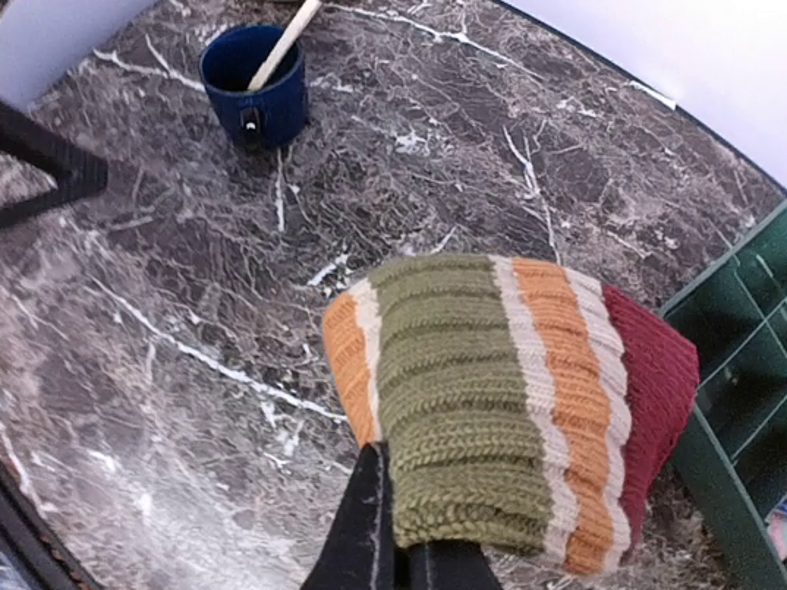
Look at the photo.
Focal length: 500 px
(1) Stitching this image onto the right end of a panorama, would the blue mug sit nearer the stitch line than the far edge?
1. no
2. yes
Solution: 2.
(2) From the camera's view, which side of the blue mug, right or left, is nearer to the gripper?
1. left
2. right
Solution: 2.
